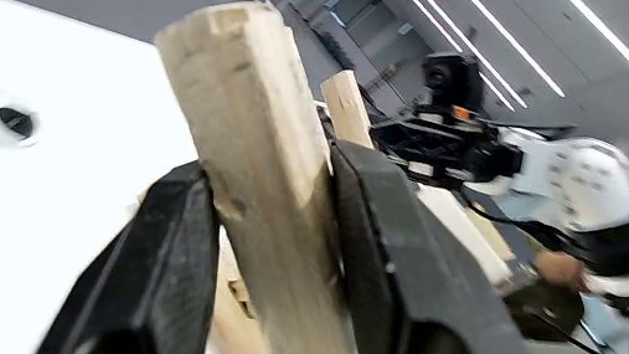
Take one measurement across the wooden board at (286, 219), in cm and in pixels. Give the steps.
Actual span ~ 2.3 cm
Endpoints: (232, 240), (330, 204)
Span in the image = sqrt((330 - 232)**2 + (240 - 204)**2) = 104 px
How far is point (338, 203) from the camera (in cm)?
8.1
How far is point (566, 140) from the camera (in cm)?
32.8
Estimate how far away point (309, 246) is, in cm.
7.6
